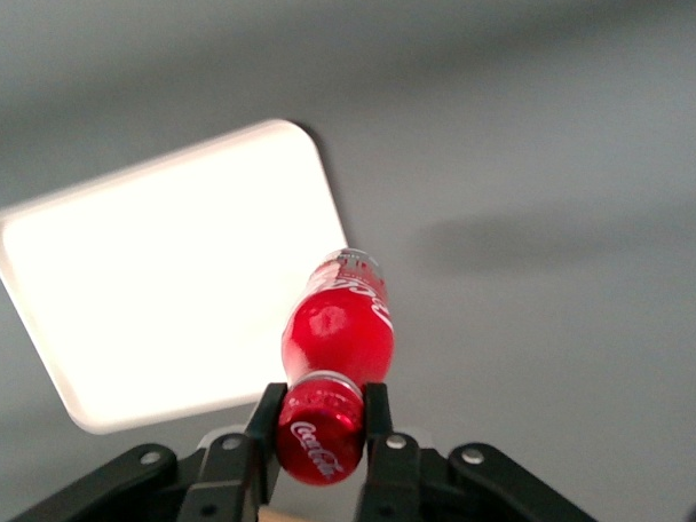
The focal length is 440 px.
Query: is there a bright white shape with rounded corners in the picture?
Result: yes, there is
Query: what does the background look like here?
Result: it's a plain, smooth grey surface with some soft shadows.
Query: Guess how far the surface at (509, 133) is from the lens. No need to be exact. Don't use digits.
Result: Thirty-nine centimetres.
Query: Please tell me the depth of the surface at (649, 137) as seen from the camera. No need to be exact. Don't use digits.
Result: Thirty-eight centimetres.
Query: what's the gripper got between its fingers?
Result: it's holding a red coca-cola bottle.
